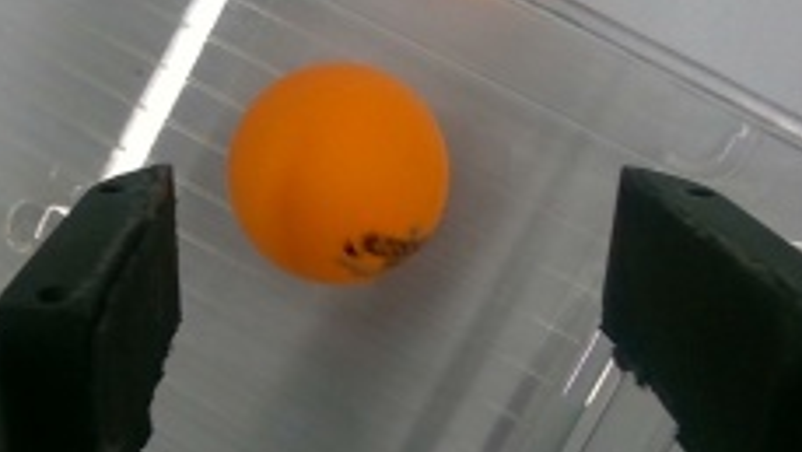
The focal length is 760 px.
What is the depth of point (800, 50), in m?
0.15
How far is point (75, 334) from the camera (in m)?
0.07
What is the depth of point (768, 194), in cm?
15.2
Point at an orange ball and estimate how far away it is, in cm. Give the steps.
Location: (337, 162)
Edges: (337, 64), (337, 282)
Apparent span = 282 - 64 = 218 px
Physical span ≈ 3.8 cm
Distance = focal length · physical span / apparent span = 760 · 3.8 / 218 = 13.2 cm
